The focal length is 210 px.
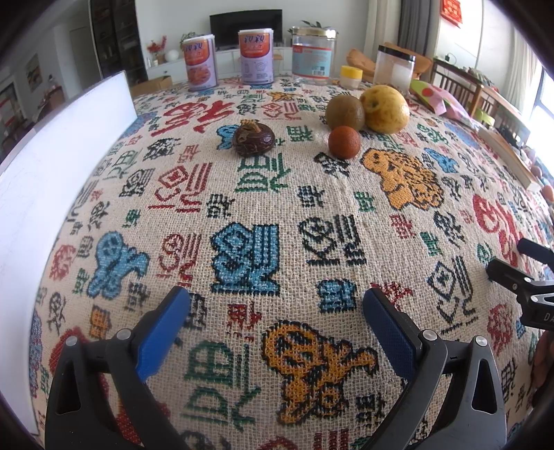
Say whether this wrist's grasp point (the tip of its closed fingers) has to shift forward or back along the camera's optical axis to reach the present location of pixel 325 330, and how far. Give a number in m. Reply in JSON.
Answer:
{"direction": "back", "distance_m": 0.030}

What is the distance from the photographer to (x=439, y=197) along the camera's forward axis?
162 mm

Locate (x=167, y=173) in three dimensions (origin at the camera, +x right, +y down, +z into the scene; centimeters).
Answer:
(-10.1, -5.2, 18.0)

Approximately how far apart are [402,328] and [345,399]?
0.158 ft

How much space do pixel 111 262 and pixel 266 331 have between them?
0.398 ft

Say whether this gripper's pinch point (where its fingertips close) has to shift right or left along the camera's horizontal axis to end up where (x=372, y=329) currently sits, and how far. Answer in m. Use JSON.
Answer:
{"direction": "right", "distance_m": 0.050}

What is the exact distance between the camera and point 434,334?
0.061 m

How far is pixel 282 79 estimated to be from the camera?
371 mm

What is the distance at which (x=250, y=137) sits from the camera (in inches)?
6.93

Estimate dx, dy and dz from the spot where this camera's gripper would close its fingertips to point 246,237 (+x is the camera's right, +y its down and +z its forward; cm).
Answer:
(-1.7, -2.9, 0.6)

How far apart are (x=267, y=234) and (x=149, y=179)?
0.437 ft

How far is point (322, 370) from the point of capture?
8.8 centimetres

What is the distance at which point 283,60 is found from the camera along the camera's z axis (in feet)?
6.283

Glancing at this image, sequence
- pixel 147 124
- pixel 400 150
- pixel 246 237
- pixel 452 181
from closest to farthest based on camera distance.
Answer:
pixel 246 237 < pixel 452 181 < pixel 400 150 < pixel 147 124

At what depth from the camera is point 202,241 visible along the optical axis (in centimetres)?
13.5

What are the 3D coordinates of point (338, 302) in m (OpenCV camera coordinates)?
(0.035, 0.040, 0.110)

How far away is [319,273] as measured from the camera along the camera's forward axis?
121mm

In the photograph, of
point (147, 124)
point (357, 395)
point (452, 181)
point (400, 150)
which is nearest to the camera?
point (357, 395)

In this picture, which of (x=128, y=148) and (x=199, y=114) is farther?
(x=199, y=114)

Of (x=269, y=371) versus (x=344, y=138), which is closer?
(x=269, y=371)

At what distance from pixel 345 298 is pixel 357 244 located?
38mm

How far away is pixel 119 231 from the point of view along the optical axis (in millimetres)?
140

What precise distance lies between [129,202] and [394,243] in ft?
0.713

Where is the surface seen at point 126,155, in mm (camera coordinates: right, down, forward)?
(-185, -92, 210)

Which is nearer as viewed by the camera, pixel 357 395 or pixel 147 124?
pixel 357 395

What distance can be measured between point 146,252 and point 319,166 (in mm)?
155

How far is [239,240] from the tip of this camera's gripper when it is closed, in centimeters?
3.6
